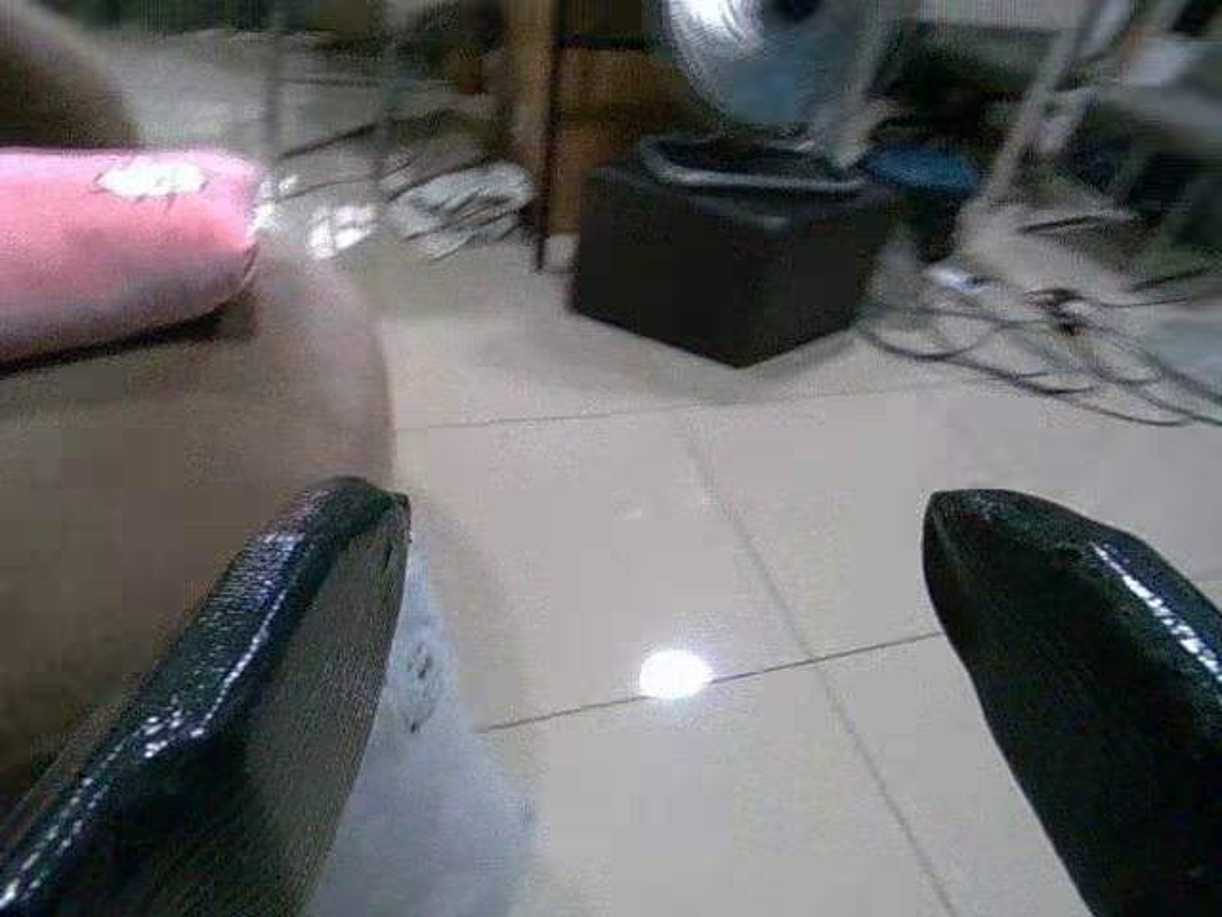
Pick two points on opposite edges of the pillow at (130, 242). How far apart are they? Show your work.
Actual size ≈ 14.4 cm
Opposite edges: (130, 153), (130, 335)
Size in the image = 335 - 153 = 182 px
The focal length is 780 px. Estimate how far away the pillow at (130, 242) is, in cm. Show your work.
Depth = focal length * actual size / size in the image = 780 * 14.4 / 182 = 61.7 cm
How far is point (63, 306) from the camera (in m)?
0.591
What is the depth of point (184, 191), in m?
0.612
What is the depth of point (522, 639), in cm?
92.3
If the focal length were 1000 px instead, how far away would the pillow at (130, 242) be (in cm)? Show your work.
Depth = focal length * actual size / size in the image = 1000 * 14.4 / 182 = 79.1 cm
